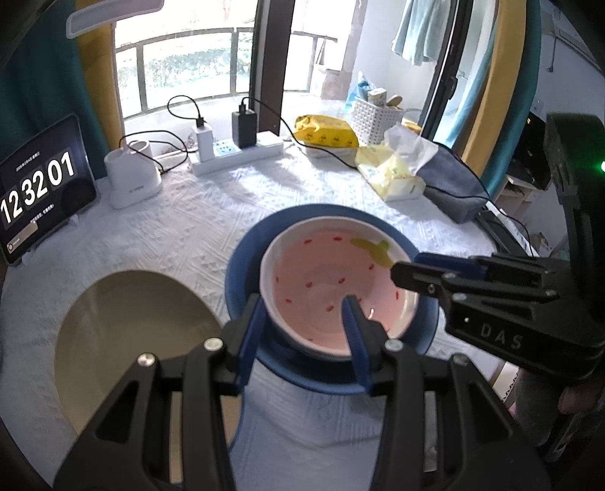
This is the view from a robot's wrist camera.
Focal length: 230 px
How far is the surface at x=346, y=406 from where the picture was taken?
Roughly 17 cm.
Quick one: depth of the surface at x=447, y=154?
Roughly 44 cm.
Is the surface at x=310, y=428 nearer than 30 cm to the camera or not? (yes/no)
Yes.
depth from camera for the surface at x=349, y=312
Roughly 10 cm.
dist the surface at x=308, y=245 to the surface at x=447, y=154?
Roughly 46 cm.
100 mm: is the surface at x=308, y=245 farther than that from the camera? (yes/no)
Yes.
